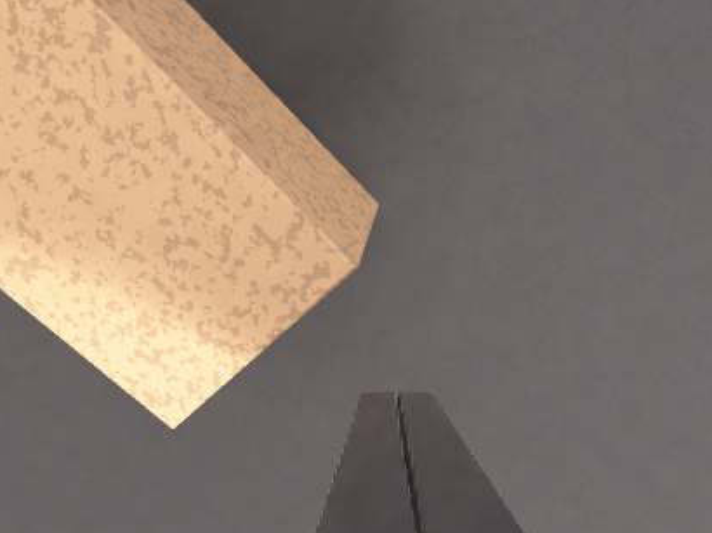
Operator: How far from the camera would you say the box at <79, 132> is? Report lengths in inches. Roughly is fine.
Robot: 4
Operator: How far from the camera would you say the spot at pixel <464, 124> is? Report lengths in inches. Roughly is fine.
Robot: 5
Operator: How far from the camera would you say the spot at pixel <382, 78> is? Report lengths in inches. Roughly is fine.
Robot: 5
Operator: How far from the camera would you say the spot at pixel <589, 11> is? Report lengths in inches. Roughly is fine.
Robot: 5
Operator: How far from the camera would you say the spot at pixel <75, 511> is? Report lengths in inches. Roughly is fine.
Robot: 9
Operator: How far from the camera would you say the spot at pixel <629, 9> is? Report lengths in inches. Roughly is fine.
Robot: 5
